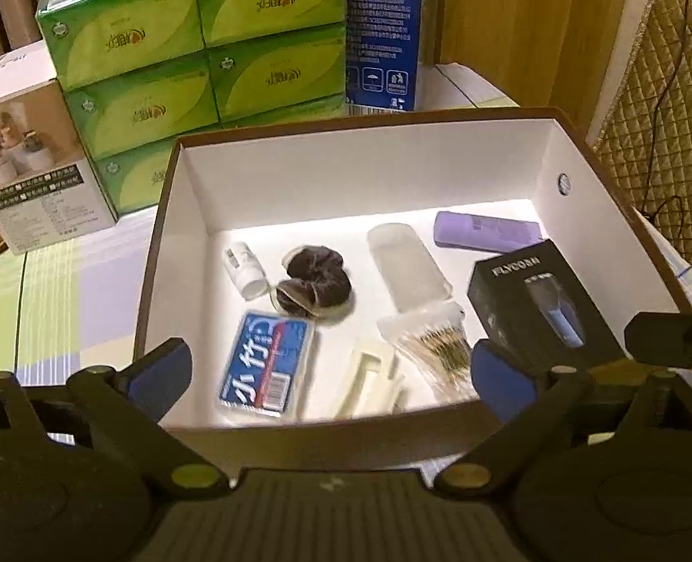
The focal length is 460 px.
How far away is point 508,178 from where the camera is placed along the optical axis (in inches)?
16.75

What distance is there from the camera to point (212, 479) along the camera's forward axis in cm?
6.3

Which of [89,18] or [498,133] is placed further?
[498,133]

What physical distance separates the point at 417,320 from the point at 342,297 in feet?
0.213

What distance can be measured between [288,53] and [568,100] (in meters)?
0.729

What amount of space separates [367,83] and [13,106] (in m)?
0.352

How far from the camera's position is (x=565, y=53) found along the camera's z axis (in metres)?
0.739

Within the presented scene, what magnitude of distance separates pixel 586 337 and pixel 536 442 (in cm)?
27.8

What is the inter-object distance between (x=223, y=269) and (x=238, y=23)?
0.217 m

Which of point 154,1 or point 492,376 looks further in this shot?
point 154,1

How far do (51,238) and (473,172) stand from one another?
43.4cm

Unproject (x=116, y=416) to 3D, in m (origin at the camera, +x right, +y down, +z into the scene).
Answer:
(-0.043, 0.027, 0.077)

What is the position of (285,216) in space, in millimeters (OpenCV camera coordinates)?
(-56, -60, 429)

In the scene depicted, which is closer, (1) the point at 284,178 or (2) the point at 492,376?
(2) the point at 492,376

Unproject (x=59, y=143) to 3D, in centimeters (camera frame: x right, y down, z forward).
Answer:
(-25.7, -11.7, 34.3)

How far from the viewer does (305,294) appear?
0.347m

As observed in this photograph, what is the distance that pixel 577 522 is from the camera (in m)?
0.050

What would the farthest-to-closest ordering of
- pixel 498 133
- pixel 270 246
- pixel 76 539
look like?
pixel 270 246 > pixel 498 133 > pixel 76 539

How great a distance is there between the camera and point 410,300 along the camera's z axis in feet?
1.262

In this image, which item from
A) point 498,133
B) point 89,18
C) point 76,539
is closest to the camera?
point 76,539

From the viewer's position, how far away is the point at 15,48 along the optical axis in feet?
2.908

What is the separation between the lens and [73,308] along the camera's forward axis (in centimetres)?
37.7

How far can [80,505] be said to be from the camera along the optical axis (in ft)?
0.166
